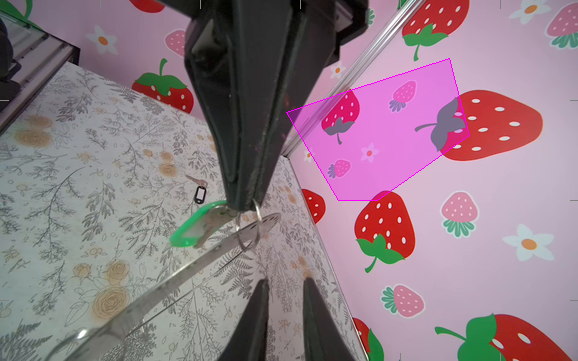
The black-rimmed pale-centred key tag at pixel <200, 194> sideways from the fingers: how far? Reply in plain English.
My estimate is 0.196 m left.
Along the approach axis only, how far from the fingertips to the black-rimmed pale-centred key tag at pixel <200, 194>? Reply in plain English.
That'd be 0.351 m.
